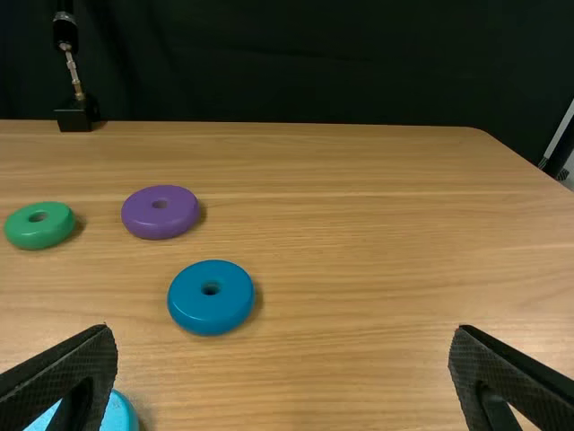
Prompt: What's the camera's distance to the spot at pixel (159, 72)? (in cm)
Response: Approximately 65.1 centimetres.

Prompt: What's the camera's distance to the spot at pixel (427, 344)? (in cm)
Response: Approximately 26.5 centimetres.

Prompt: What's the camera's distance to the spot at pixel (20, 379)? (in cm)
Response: Approximately 6.4 centimetres.

